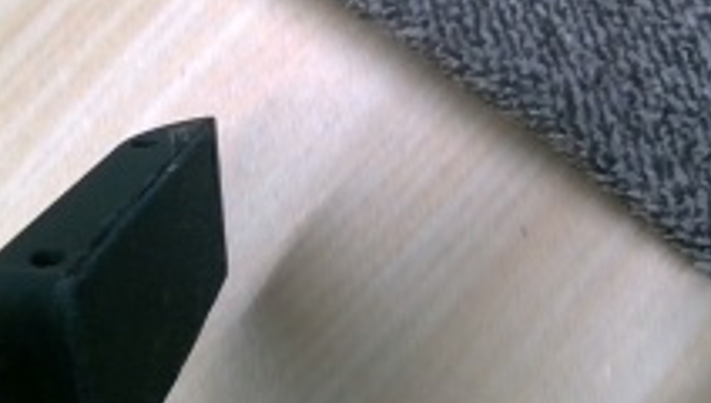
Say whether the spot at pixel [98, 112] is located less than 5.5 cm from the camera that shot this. no
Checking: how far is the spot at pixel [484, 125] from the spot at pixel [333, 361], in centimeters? Roughly 4.2 cm.
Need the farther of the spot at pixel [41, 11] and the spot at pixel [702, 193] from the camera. The spot at pixel [41, 11] is further.
